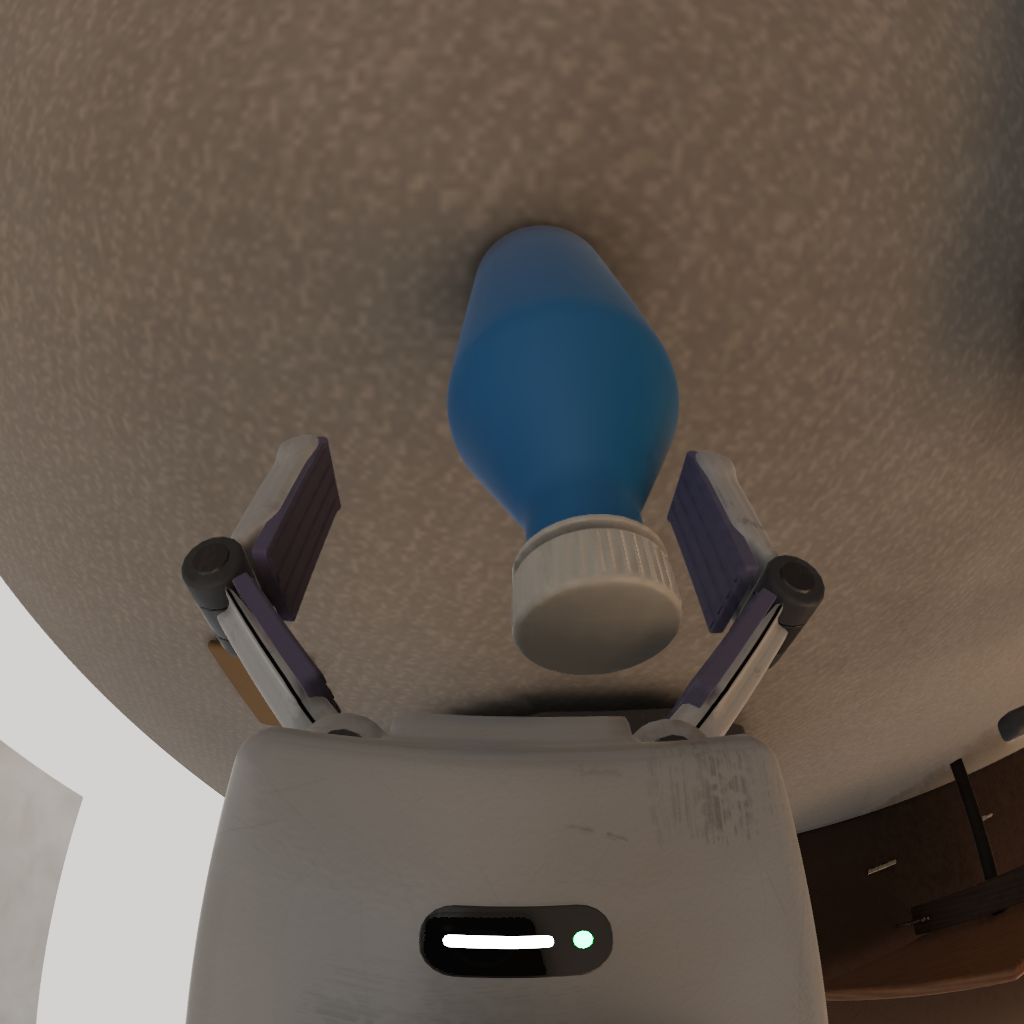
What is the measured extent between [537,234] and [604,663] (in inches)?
7.54

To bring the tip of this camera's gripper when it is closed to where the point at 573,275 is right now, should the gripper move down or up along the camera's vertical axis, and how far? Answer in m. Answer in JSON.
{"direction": "up", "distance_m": 0.065}

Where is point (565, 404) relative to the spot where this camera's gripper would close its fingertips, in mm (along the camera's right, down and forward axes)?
(13, -14, -25)

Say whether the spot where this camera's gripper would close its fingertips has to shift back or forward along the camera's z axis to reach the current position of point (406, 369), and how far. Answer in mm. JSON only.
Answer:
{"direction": "forward", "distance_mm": 151}

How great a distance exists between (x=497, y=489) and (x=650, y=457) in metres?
0.04

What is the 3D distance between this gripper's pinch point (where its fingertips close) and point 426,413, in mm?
187

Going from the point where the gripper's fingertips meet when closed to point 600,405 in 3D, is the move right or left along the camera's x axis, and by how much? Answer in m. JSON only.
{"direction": "right", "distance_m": 0.022}

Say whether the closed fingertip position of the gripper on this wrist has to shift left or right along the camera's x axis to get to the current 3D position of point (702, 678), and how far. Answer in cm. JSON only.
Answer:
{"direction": "right", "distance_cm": 3.3}

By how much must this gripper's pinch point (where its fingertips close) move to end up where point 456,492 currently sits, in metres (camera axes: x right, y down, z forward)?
(-0.038, -0.004, 0.214)

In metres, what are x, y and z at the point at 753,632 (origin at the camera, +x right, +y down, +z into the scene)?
(0.045, 0.023, 0.084)

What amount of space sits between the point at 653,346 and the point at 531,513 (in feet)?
0.20

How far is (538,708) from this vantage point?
57.1cm

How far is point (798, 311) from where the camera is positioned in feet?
0.83

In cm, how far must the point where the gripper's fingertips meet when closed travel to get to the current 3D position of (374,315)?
18.1

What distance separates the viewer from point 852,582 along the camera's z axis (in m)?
0.43

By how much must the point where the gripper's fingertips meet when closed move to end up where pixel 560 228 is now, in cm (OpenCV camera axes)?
(2.6, -13.4, 8.9)

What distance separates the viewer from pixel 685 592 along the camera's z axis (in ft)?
1.40

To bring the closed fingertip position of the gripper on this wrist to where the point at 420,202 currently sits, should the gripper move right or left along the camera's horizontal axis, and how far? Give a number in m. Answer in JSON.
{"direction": "left", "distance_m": 0.046}

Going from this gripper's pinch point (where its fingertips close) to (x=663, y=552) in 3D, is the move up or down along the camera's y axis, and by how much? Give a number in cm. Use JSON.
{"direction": "down", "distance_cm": 1.8}

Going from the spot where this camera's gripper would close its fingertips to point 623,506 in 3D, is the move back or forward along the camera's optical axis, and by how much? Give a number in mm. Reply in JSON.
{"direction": "back", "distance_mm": 38}
